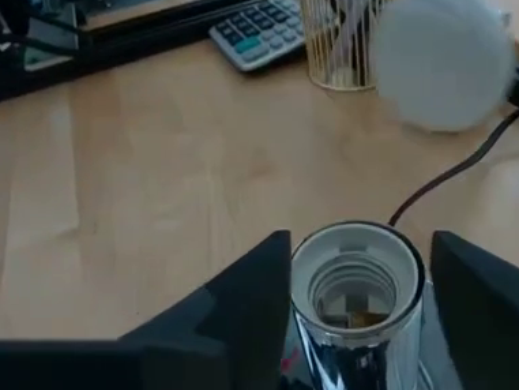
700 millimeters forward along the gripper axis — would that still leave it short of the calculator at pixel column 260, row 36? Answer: no
